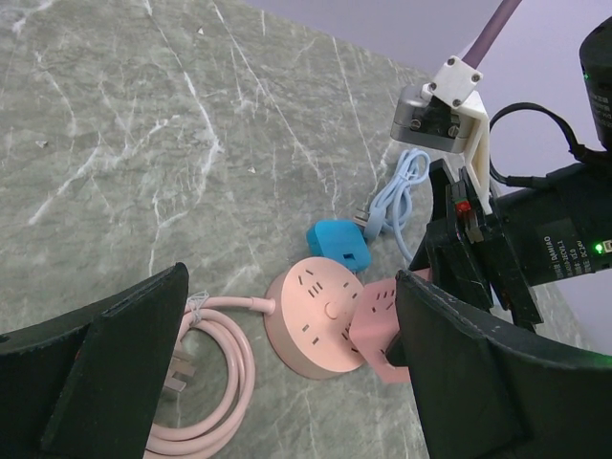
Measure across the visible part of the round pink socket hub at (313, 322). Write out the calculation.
Physical size ≈ 10.0 cm
Endpoints: (313, 257), (314, 378)
Size in the image = sqrt((314 - 313)^2 + (378 - 257)^2) = 121 px
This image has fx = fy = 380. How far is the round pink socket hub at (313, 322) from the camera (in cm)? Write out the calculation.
Depth = focal length * physical size / size in the image = 380 * 10.0 / 121 = 31.4 cm
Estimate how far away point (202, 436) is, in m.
0.234
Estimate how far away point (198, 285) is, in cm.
29.0
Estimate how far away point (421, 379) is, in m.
0.115
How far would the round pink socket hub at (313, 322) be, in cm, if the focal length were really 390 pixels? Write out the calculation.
Depth = focal length * physical size / size in the image = 390 * 10.0 / 121 = 32.2 cm
